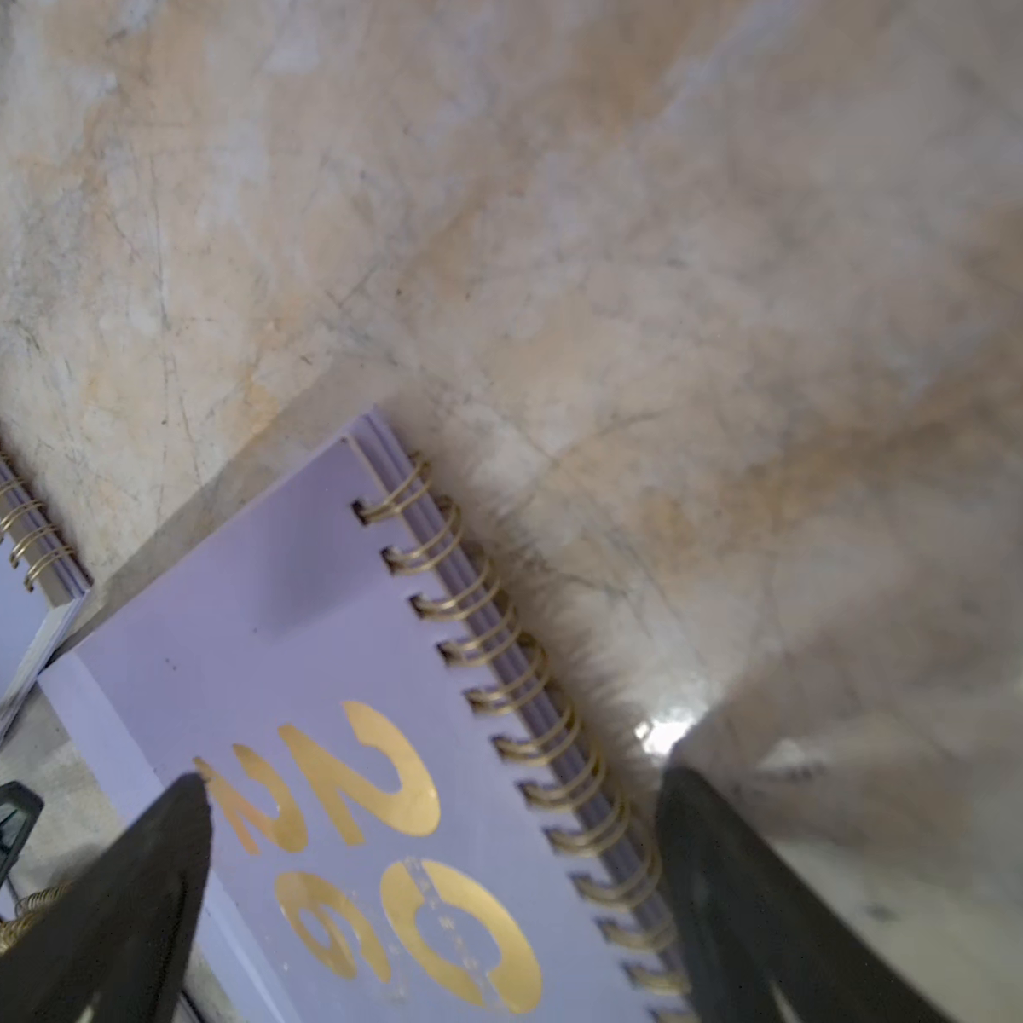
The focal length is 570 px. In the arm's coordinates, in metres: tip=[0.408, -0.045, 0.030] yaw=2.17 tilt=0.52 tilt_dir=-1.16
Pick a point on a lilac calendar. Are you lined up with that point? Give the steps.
Lilac calendar: pixel (344, 691)
Spot straight below the gripper: (459, 783)
Gap right in the image: about -0.025 m
Gap up in the image: about 0.009 m
Image right, in the arm's axes = (cos(yaw), sin(yaw)) = (cos(2.17), sin(2.17)) = (-0.564, 0.826)
Image up, in the arm's axes = (-sin(yaw), cos(yaw)) = (-0.826, -0.564)
Move = gap right * image right + gap up * image up = -0.025 * (-0.564, 0.826) + 0.009 * (-0.826, -0.564) = (0.007, -0.026) m
New position = tip + move = (0.408, -0.045) + (0.007, -0.026) = (0.415, -0.071) m
Length of the move = sqrt(0.007^2 + (-0.026)^2) = 0.027 m
Lined up (within 0.02 m)? 0.027 >= 0.02, so no
